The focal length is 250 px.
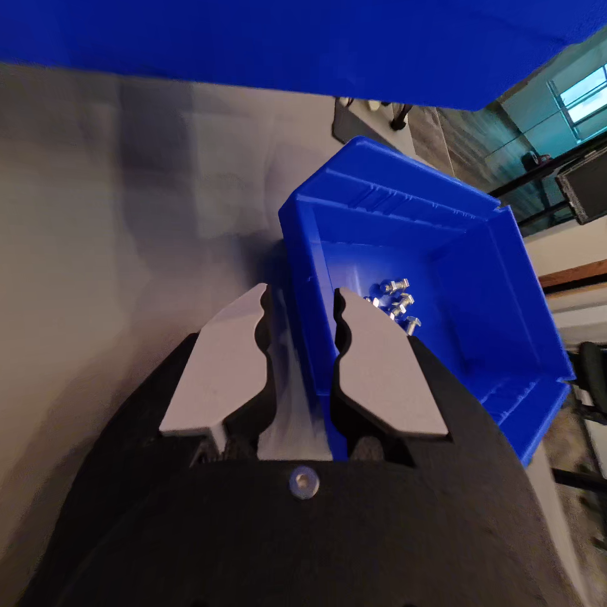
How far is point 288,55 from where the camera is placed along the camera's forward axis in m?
0.101

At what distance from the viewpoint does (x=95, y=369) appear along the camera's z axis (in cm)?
13.4

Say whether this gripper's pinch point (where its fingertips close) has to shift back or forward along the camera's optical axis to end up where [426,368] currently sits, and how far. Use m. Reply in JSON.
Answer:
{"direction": "back", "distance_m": 0.065}

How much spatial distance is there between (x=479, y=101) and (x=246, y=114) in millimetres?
194

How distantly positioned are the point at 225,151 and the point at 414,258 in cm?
25.9

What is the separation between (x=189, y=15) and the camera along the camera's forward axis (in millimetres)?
81

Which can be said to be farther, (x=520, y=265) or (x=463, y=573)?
(x=520, y=265)

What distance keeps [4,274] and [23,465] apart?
89mm

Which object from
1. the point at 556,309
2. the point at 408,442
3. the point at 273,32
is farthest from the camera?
the point at 556,309

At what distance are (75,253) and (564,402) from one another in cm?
455.3

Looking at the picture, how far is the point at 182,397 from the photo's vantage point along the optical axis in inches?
2.77

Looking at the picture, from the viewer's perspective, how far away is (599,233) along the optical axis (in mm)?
2772

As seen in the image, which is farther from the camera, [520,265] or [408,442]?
[520,265]

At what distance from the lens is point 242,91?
250mm

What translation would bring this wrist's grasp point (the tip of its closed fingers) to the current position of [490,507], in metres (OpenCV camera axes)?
(0.036, 0.048, -0.095)

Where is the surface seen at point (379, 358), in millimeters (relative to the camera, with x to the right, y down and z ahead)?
(25, 18, 84)

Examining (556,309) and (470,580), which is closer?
(470,580)

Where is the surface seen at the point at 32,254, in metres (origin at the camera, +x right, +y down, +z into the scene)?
(-0.140, -0.026, 0.132)

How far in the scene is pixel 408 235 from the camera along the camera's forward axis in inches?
11.57

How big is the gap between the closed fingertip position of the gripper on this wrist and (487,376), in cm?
30.2

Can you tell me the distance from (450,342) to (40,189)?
410mm

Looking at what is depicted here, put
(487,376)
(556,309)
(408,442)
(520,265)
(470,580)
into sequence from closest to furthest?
(470,580)
(408,442)
(520,265)
(487,376)
(556,309)

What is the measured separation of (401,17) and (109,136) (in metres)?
0.180

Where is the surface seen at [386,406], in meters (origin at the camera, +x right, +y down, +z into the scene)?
(0.022, 0.028, 0.069)

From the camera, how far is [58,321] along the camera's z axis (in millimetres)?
131

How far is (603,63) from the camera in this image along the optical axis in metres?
3.861

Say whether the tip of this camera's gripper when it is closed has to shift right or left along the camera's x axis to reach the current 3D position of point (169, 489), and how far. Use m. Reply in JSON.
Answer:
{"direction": "left", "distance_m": 0.026}
